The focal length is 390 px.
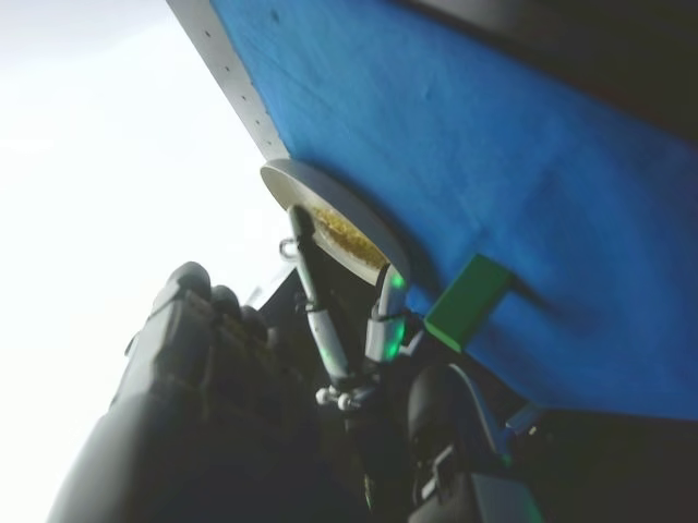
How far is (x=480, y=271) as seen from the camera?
0.210 m

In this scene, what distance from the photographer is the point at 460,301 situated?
0.208 meters
